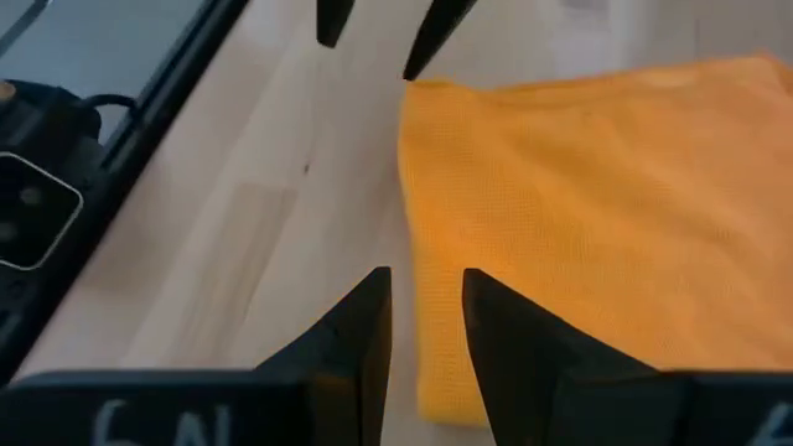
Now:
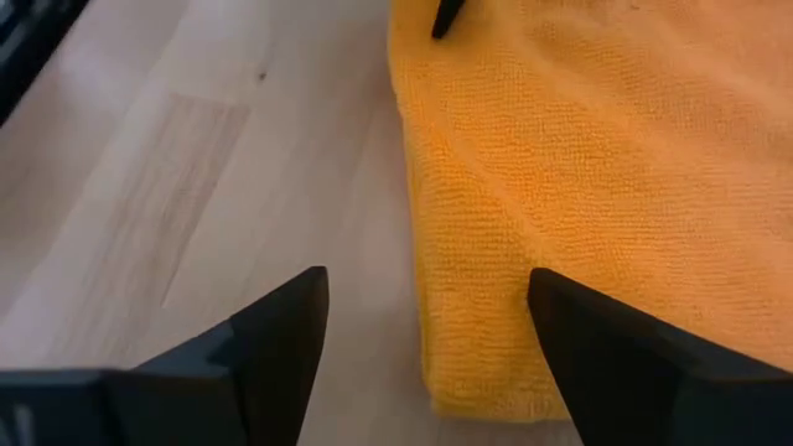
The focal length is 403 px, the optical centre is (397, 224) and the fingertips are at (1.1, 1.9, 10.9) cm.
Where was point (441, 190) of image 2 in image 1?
[433, 254]
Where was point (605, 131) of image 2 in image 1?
[557, 212]
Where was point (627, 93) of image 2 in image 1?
[576, 182]
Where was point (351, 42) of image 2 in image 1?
[372, 143]
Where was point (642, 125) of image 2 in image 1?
[586, 208]
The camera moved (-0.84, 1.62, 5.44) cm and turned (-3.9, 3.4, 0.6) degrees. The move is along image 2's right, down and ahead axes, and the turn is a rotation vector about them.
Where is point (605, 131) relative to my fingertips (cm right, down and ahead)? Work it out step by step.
In image 1: (557, 212)
Lens distortion: small
Without the rotation = (557, 212) rotated by (3.9, -3.4, -0.6) degrees = (530, 183)
Shift in x = 530 - 605 = -75 px
Pixels from centre = 530 - 397 = 133 px
Depth = (focal length * move right - pixels from centre * move ahead) / shift = (403 * (-0.84) - 133 * 5.44) / (-75) = (-338.52 - 723.52) / (-75) = -1062.04 / (-75) = 14.2 cm
Right of the camera = (x - centre x) * depth / focal length = (605 - 397) * 14.2 / 403 = 7.3 cm
Down from the camera = (y - centre y) * depth / focal length = (131 - 224) * 14.2 / 403 = -3.3 cm
Offset = (right, down, depth) - fingertips = (7.3, -3.3, 14.2) - (1.1, 1.9, 10.9) = (6.2, -5.2, 3.3) cm
Is that point where the fingertips would close? no
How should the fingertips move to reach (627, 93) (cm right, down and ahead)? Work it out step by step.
In image 1: (576, 182)
Lens distortion: small
Without the rotation = (576, 182) rotated by (3.9, -3.4, -0.6) degrees = (549, 154)
Shift in x = 549 - 627 = -78 px
Pixels from centre = 549 - 397 = 152 px
Depth = (focal length * move right - pixels from centre * move ahead) / shift = (403 * (-0.84) - 152 * 5.44) / (-78) = (-338.52 - 826.88) / (-78) = -1165.4 / (-78) = 14.9 cm
Right of the camera = (x - centre x) * depth / focal length = (627 - 397) * 14.9 / 403 = 8.5 cm
Down from the camera = (y - centre y) * depth / focal length = (93 - 224) * 14.9 / 403 = -4.8 cm
Offset = (right, down, depth) - fingertips = (8.5, -4.8, 14.9) - (1.1, 1.9, 10.9) = (7.4, -6.7, 4.0) cm
Is that point where the fingertips would close? no
